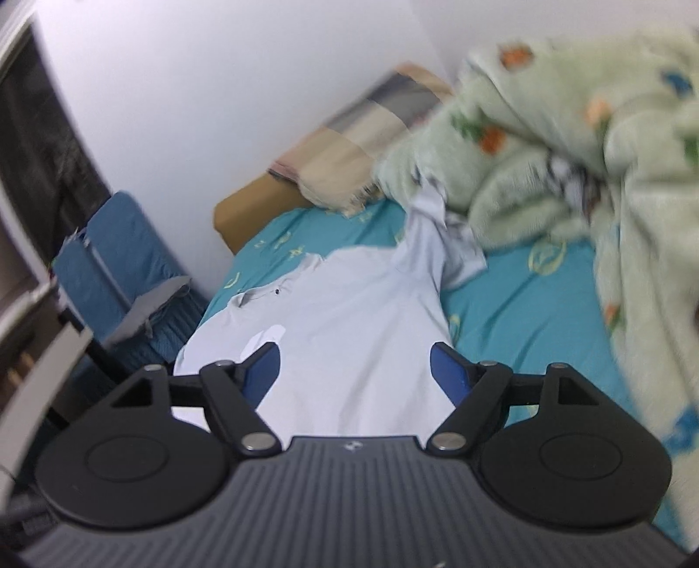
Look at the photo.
[INFO] the point at column 151, row 85 z distance from camera (millimeters): 997
[INFO] measured distance the point at column 525, row 18 to the point at column 483, row 96 (millimeters): 458
[INFO] depth of the point at column 275, row 64 (millimeters): 1040
